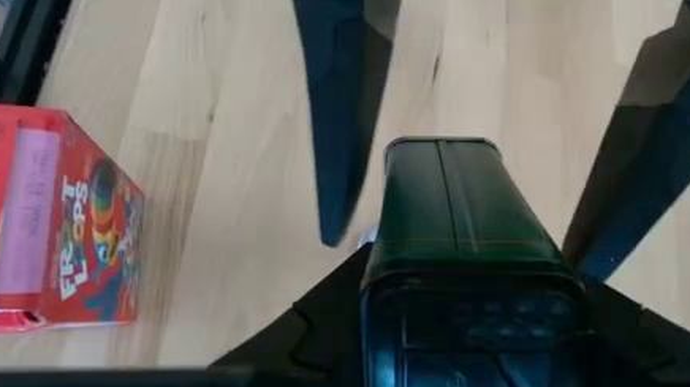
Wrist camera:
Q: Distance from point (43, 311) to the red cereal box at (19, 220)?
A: The red cereal box at (19, 220) and point (43, 311) sit about 3.1 centimetres from each other.
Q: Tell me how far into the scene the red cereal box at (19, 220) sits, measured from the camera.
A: From where the picture was taken, the red cereal box at (19, 220) is about 17.8 centimetres away.
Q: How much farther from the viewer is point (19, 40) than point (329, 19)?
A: The depth gap between point (329, 19) and the farther point (19, 40) is 21.9 centimetres.
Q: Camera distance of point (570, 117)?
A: Relative to the camera, point (570, 117) sits at a depth of 36.0 centimetres.
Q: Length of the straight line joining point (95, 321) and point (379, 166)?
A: Point (379, 166) lies at a distance from point (95, 321) of about 17.8 centimetres.
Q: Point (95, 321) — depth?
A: In this image, the depth of point (95, 321) is roughly 22.8 centimetres.
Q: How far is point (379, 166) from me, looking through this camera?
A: The photo places point (379, 166) at a depth of 33.2 centimetres.
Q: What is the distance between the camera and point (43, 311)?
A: Point (43, 311) has a depth from the camera of 17.9 centimetres.
